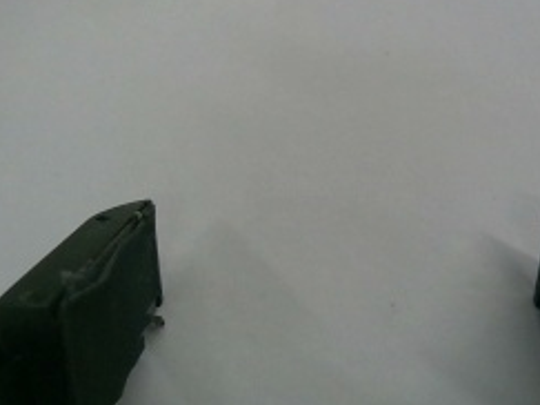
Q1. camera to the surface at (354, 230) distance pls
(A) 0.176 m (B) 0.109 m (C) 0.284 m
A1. (B)

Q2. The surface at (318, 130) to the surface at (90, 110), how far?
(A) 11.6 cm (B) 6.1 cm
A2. (B)

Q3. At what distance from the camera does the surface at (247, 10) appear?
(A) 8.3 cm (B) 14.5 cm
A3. (B)

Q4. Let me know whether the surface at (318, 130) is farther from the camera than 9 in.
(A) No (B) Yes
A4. (A)

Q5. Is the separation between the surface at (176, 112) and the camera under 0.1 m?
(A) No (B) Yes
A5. (A)

